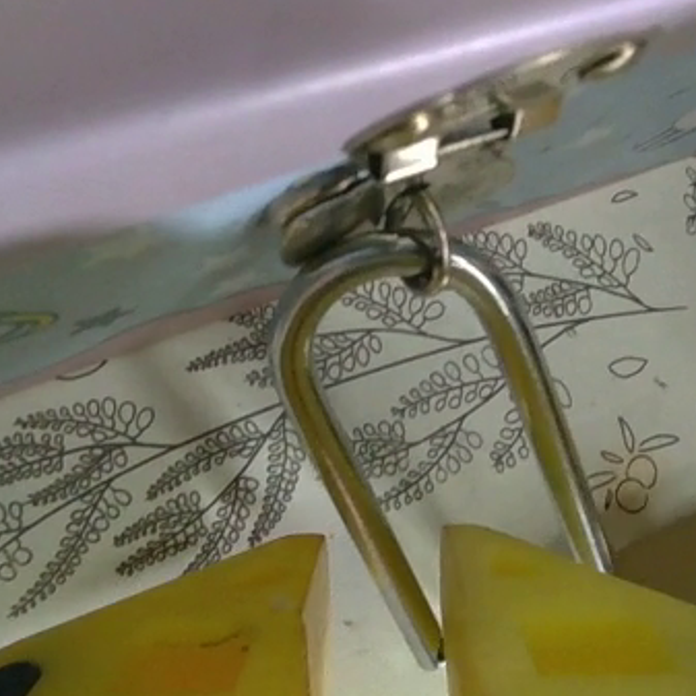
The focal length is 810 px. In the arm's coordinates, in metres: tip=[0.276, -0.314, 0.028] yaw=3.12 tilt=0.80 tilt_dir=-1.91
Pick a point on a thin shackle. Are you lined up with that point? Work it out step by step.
Thin shackle: at (366, 259)
Where the gripper would land if it went straight down: (386, 570)
Offset right in the picture ≈ -0.012 m
Offset up in the picture ≈ 0.027 m
Picture right, in the arm's axes = (cos(yaw), sin(yaw)) = (cos(3.12), sin(3.12)) = (-1.000, 0.022)
Picture up, in the arm's axes = (-sin(yaw), cos(yaw)) = (-0.022, -1.000)
Move = offset right × picture right + offset up × picture up = -0.012 × (-1.000, 0.022) + 0.027 × (-0.022, -1.000) = (0.011, -0.027) m
Goal = tip + move = (0.276, -0.314) + (0.011, -0.027) = (0.287, -0.341) m
Distance to move = √(0.011² + (-0.027)²) = 0.029 m
Lined up (within 0.02 m)? 0.029 ≥ 0.02, so no
